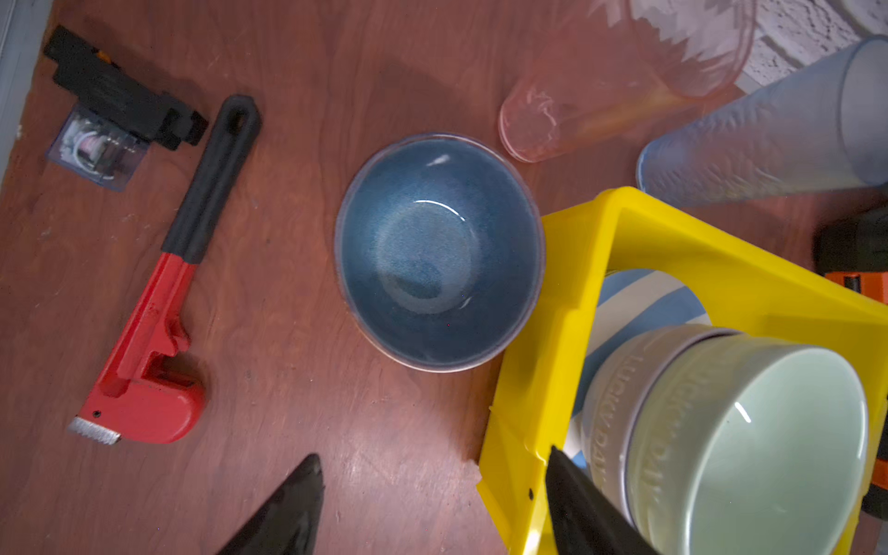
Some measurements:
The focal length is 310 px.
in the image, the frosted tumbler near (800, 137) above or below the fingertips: above
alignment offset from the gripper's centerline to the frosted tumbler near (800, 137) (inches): 9.1 to the right, then 3.1 up
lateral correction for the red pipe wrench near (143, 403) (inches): 7.2 to the left
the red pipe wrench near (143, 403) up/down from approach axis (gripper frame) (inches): 2.4 down
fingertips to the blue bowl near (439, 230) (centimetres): 19.2
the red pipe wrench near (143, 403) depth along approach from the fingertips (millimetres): 86
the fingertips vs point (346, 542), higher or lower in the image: higher
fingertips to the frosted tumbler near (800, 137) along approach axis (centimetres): 15.0
